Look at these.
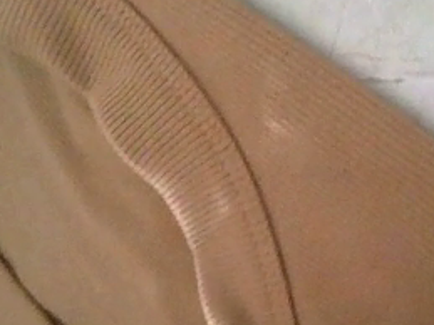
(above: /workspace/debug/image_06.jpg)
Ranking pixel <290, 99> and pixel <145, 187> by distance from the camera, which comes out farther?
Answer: Pixel <145, 187>
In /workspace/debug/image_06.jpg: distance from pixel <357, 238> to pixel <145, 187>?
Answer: Approx. 6.2 cm
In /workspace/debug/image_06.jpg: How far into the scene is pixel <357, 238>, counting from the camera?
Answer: Approx. 13.8 cm
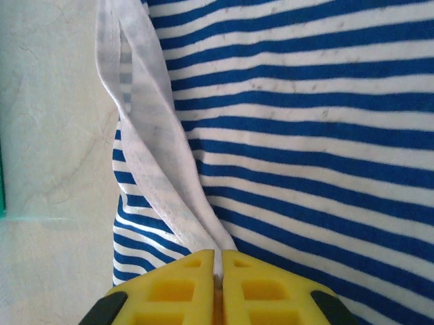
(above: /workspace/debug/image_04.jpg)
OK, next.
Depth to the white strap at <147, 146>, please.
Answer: Approx. 12.0 cm
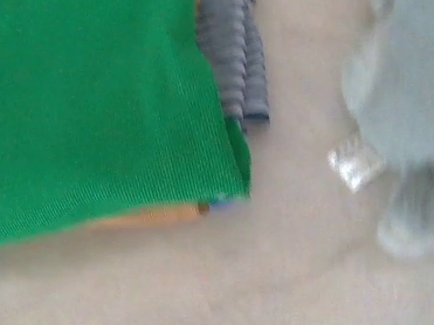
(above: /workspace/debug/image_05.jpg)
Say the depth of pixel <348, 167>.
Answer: Approx. 29.0 cm
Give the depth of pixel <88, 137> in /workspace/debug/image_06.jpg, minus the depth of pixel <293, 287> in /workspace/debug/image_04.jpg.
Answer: 12.2 cm
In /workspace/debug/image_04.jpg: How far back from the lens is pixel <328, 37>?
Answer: Approx. 8.3 cm
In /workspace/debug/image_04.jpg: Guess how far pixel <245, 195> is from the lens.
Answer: Approx. 10.4 cm
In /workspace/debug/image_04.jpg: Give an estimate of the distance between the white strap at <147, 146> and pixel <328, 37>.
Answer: Approx. 8.2 cm
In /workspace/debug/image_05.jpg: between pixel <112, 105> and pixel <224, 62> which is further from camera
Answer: Pixel <224, 62>
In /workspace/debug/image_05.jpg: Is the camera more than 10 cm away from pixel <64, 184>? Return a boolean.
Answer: True
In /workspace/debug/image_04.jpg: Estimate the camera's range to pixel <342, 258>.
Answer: Approx. 8.3 cm
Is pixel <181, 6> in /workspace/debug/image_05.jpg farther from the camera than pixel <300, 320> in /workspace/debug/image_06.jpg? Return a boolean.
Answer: True
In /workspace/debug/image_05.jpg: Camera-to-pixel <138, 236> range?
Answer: Approx. 28.6 cm
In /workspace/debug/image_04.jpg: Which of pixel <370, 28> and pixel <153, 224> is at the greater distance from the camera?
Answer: Pixel <153, 224>
